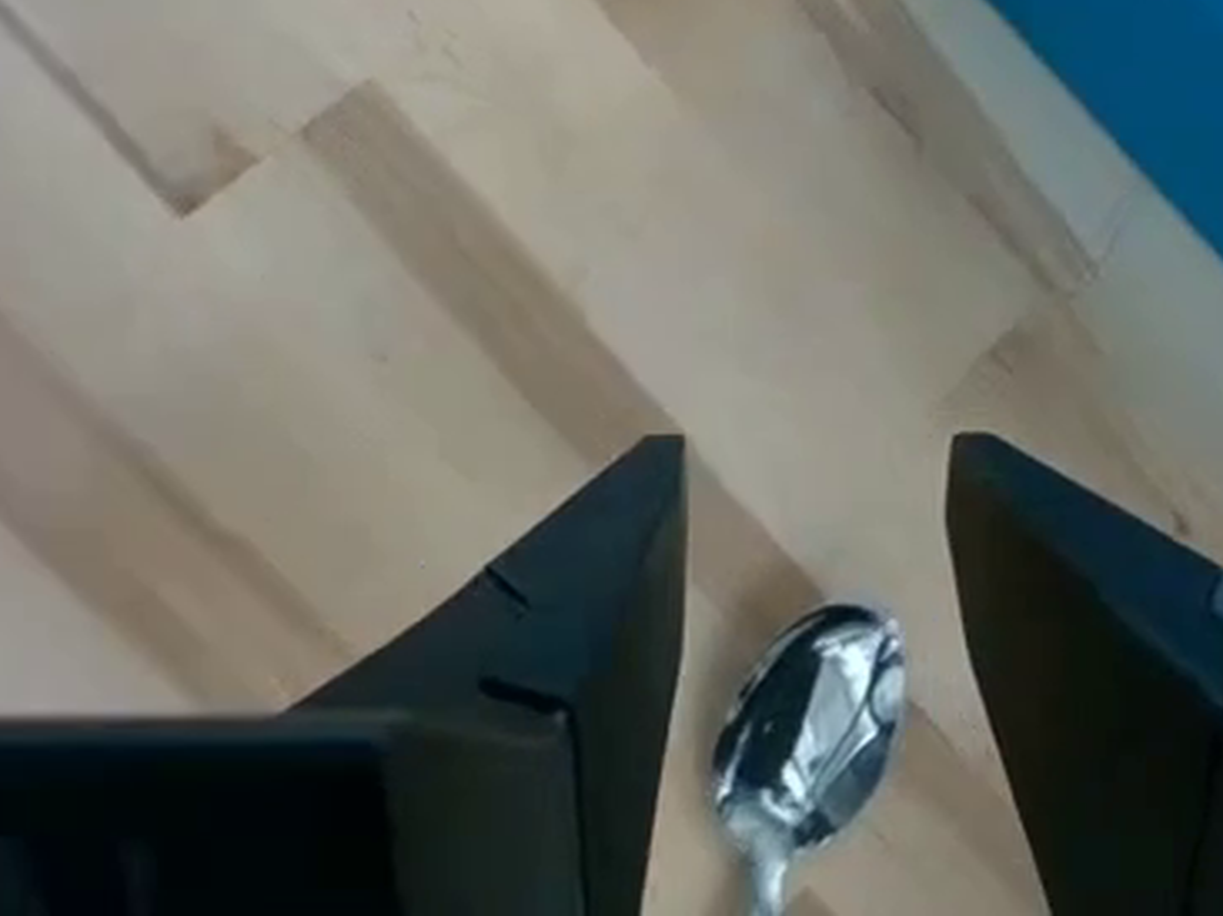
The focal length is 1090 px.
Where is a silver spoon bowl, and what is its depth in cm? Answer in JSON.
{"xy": [813, 713], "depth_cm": 21.4}
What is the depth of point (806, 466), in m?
0.235
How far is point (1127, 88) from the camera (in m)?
0.237
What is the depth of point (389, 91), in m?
0.210
